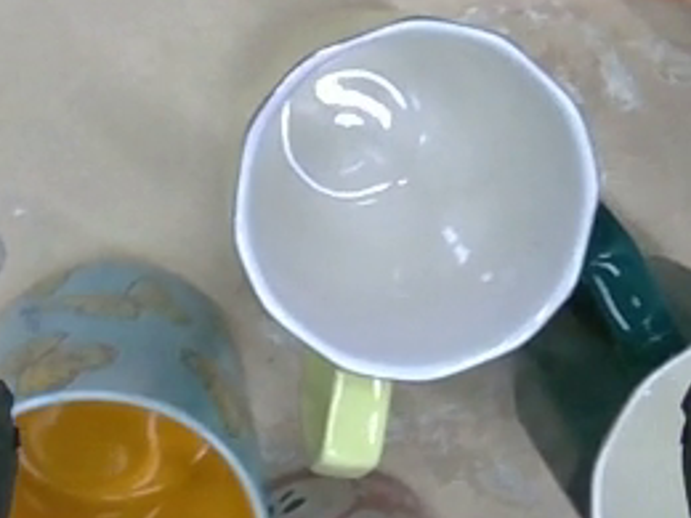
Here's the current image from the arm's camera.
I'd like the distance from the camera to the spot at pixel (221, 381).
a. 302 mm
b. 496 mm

a

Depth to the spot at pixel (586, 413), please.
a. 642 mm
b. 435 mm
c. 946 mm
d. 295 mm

d

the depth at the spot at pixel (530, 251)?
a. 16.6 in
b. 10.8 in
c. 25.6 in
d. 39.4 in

b

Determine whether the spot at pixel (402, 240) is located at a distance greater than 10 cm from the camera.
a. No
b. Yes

b

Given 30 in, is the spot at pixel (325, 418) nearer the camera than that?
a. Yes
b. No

a

